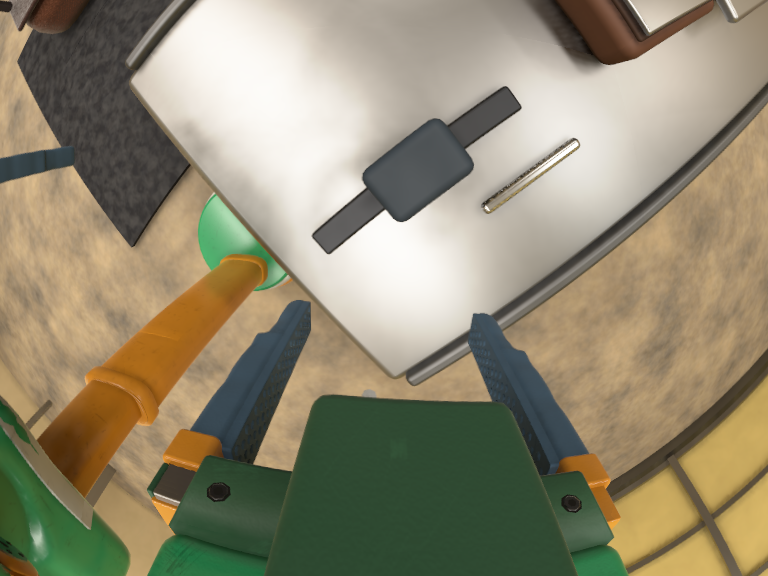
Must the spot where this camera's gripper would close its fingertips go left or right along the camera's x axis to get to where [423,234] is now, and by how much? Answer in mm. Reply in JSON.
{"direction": "right", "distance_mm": 39}

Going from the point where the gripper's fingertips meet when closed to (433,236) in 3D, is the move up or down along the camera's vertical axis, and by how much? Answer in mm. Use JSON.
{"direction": "up", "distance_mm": 74}

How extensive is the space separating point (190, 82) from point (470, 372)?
1380 mm

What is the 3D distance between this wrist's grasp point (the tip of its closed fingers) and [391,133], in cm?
23.1

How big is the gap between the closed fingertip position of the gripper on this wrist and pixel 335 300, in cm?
23.7

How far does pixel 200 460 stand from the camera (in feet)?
0.20

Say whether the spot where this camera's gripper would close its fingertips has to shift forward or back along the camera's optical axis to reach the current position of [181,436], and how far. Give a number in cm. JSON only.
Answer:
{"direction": "back", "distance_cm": 10.0}

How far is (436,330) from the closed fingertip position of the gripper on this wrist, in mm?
252

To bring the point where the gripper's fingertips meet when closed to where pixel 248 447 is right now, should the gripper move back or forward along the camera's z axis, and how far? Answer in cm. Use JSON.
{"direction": "back", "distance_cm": 8.5}

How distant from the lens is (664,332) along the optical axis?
1.29m

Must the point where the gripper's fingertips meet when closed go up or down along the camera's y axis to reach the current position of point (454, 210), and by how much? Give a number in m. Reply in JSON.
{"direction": "up", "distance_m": 0.101}

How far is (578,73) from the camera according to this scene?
27.7cm

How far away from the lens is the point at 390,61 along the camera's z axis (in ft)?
0.94

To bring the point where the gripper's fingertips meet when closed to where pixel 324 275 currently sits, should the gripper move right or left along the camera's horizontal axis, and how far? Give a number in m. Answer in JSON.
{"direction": "left", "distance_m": 0.072}

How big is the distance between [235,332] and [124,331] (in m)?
0.71

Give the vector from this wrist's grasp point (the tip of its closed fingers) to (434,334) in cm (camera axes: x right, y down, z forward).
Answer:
(5.9, 4.0, 24.4)

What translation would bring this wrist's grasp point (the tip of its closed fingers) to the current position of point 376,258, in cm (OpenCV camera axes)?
(-1.2, -5.0, 20.6)

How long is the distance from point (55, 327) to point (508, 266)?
2498 mm

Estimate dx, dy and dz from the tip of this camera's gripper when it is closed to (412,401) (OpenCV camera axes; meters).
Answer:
(0.001, 0.000, -0.119)

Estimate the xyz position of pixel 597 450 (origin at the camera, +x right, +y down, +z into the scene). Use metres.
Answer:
(1.340, 1.020, 1.640)
